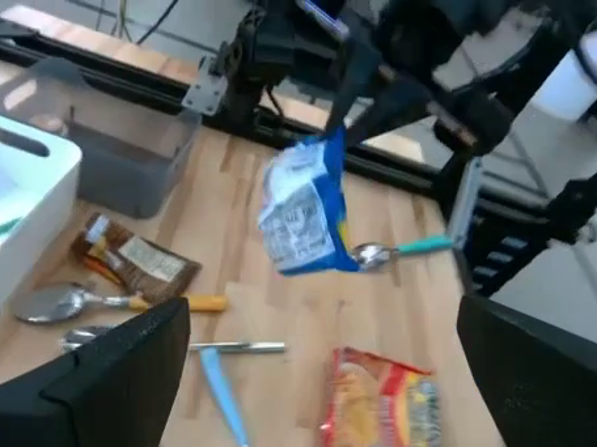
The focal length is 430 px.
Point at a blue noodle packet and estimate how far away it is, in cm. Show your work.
Position in the image: (303, 217)
Opposite edges: (297, 143), (311, 272)
Apparent size = sqrt((311 - 297)^2 + (272 - 143)^2) = 130 px
True size ≈ 9.4 cm
Distance = focal length * true size / apparent size = 430 * 9.4 / 130 = 31.1 cm
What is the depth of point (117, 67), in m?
0.648
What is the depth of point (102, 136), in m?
0.541
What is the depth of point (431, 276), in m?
0.585
